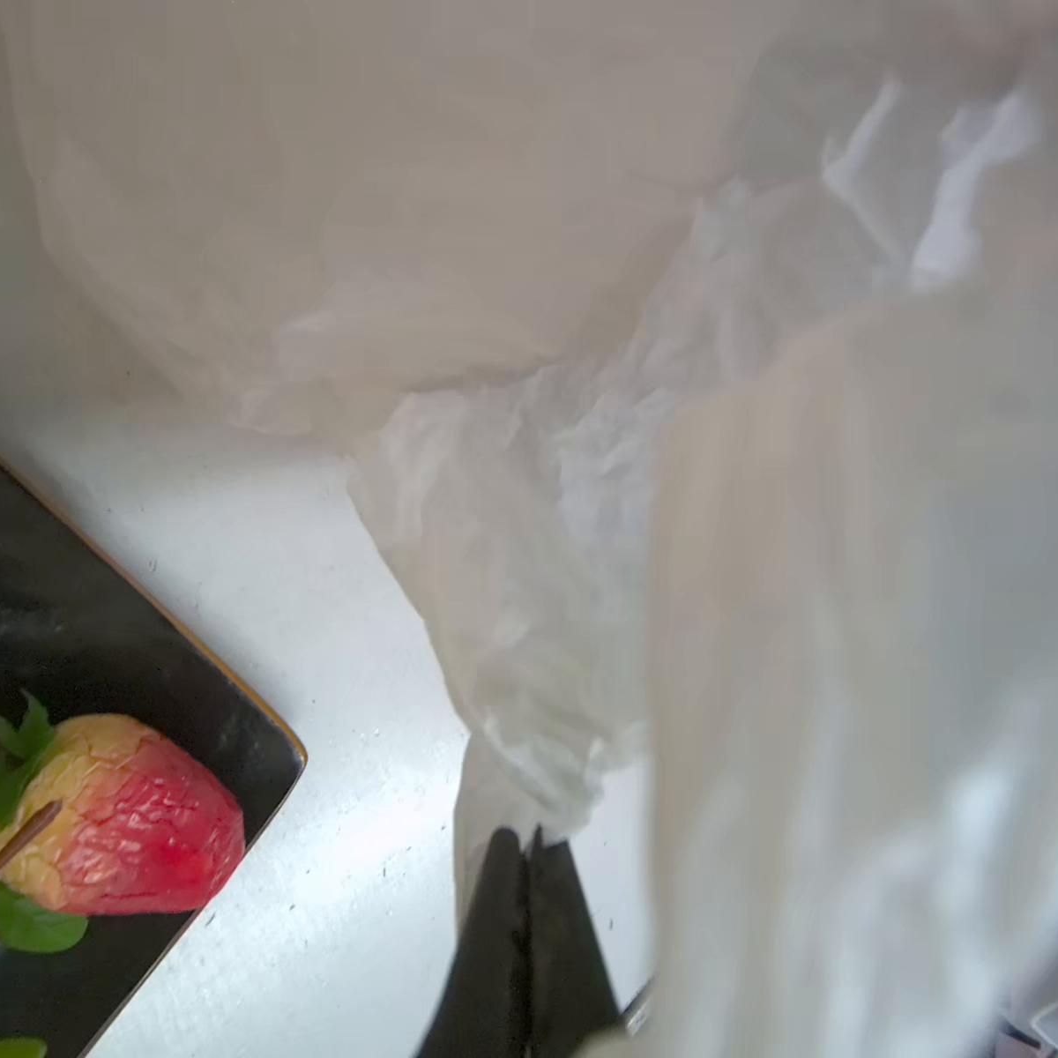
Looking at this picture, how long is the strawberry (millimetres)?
About 68 mm.
